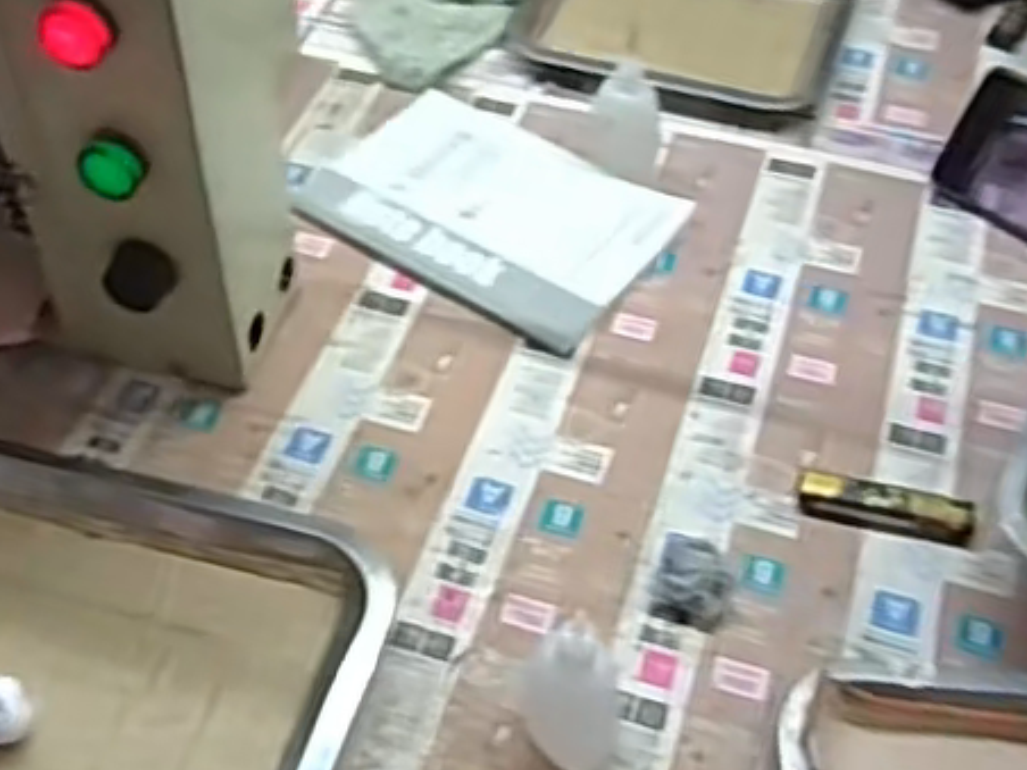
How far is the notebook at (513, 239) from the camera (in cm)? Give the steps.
Edge pixels: (288, 168), (610, 312)
Real span ≈ 20.9 cm
Span in pixels = √((610 − 288)² + (312 − 168)²) = 353 px
Focal length ≈ 1270 px
Distance from the camera = focal length × real span / span in pixels = 1270 × 20.9 / 353 = 75.2 cm
